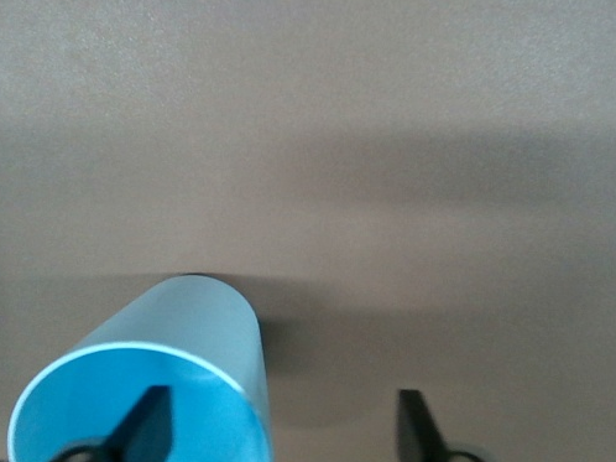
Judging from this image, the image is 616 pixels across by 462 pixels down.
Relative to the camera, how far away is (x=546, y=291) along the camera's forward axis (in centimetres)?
21.6

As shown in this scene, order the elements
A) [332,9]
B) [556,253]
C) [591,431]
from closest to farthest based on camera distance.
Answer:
1. [332,9]
2. [556,253]
3. [591,431]

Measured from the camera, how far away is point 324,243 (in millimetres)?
209

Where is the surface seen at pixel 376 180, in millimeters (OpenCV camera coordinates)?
(29, -21, 202)

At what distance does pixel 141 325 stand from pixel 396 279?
0.114 meters

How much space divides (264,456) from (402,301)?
0.101 metres

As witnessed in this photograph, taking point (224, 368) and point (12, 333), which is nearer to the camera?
point (224, 368)

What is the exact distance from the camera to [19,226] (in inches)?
8.08

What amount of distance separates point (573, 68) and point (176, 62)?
159 millimetres

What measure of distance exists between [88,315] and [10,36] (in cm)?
11.8

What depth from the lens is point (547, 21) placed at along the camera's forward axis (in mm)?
187

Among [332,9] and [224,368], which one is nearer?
[224,368]

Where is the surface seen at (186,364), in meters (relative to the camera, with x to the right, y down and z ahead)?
(-0.057, 0.063, 0.224)

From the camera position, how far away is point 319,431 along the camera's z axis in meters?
0.233

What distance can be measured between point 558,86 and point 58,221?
0.216 metres

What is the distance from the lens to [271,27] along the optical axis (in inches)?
7.36

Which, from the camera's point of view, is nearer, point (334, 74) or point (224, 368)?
point (224, 368)

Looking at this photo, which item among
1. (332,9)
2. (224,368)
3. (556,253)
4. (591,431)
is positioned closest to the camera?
(224,368)

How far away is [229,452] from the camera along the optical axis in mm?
175

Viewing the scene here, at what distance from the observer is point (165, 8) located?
185 millimetres

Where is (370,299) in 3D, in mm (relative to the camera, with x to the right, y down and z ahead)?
(28, 31, 216)

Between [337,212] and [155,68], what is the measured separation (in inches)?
3.66

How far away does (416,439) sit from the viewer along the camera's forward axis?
0.124 metres
